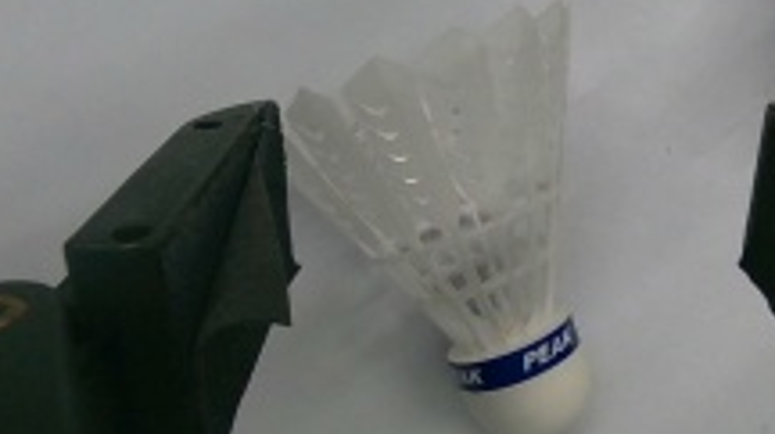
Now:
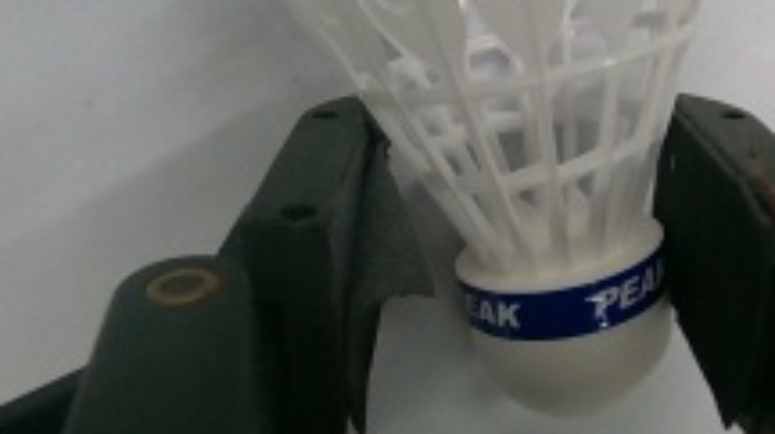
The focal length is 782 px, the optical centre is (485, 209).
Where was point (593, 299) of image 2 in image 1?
[524, 358]
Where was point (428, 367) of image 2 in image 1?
[440, 422]
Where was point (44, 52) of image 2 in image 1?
hidden
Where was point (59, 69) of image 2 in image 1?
hidden
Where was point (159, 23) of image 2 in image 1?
hidden
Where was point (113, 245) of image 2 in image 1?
hidden
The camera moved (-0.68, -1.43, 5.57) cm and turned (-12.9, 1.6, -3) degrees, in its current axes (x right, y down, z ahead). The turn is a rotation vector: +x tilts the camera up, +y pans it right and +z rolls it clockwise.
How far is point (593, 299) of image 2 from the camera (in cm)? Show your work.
In image 1: (524, 358)
Lens distortion: small
With the camera's turn undone = (524, 358) rotated by (12.9, -1.6, 3) degrees = (498, 181)
Parallax in y = 181 - 299 = -118 px
Pixels from centre = 181 - 209 = -28 px
Depth = (focal length * move down - pixels from centre * move ahead) / parallax = (782 * (-1.43) - (-28) * 5.57) / (-118) = (-1118.26 - (-155.96)) / (-118) = -962.3 / (-118) = 8.2 cm
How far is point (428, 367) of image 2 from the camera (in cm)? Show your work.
In image 1: (440, 422)
Lens distortion: small
With the camera's turn undone = (440, 422) rotated by (12.9, -1.6, 3) degrees = (414, 238)
Parallax in y = 238 - 367 = -129 px
Pixels from centre = 238 - 209 = 29 px
Depth = (focal length * move down - pixels from centre * move ahead) / parallax = (782 * (-1.43) - 29 * 5.57) / (-129) = (-1118.26 - 161.53) / (-129) = -1279.79 / (-129) = 9.9 cm
